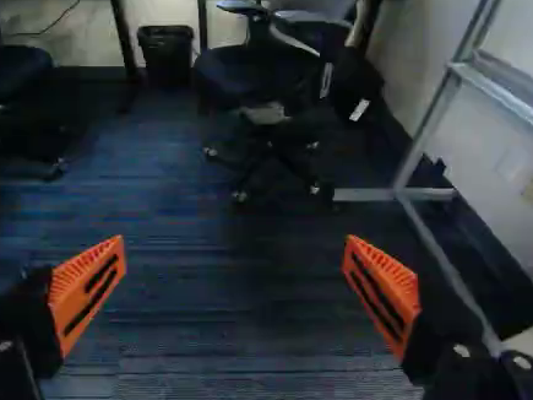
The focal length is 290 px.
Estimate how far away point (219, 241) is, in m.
1.202
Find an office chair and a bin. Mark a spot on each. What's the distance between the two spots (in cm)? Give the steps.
Office chair: pixel (297, 19), depth ~ 80.0 cm
Bin: pixel (166, 54), depth ~ 200.9 cm
Offset in the image plane ~ 74.1 cm
Depth offset = 200.9 - 80.0 = 120.9 cm
Distance = sqrt(offset in the image plane**2 + depth offset**2) = sqrt(74.1**2 + 120.9**2) = 141.8 cm
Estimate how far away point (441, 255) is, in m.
1.019
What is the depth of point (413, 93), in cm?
160.3
